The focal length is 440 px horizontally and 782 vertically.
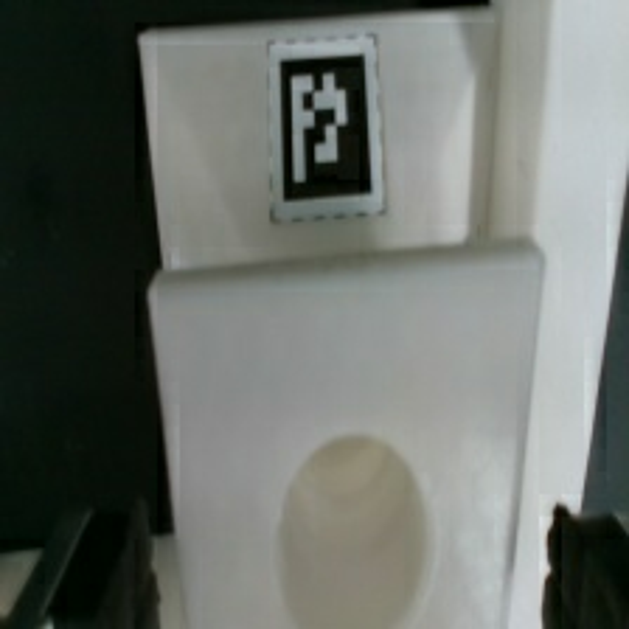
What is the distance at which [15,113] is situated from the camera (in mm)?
112

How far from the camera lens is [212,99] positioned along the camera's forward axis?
0.10 meters

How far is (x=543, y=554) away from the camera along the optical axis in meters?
0.12

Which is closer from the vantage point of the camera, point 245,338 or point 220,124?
point 245,338

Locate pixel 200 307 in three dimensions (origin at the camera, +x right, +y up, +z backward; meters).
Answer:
(-0.017, 0.000, -0.063)

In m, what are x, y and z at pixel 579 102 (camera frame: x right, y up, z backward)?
(0.053, 0.024, -0.090)

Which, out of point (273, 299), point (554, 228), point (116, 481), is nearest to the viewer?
point (273, 299)

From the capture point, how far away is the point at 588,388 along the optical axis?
106mm

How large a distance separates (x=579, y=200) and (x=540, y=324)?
17mm

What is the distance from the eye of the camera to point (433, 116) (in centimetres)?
10.5

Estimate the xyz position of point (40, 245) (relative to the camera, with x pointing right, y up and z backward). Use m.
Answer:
(-0.075, 0.010, -0.120)

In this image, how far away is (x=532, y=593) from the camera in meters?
0.12

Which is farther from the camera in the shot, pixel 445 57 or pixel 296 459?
pixel 445 57

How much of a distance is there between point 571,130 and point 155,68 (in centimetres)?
9.1

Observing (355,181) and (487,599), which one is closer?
(487,599)

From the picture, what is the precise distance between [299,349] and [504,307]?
0.03 m

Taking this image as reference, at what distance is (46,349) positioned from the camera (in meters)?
0.13

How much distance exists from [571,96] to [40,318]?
13.5 centimetres

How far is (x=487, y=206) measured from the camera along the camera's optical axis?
4.44 inches

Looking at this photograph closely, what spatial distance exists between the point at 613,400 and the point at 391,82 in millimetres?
98

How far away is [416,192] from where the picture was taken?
0.346 ft

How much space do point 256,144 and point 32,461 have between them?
0.300 feet

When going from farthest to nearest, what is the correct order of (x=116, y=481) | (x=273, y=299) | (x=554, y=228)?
(x=116, y=481)
(x=554, y=228)
(x=273, y=299)
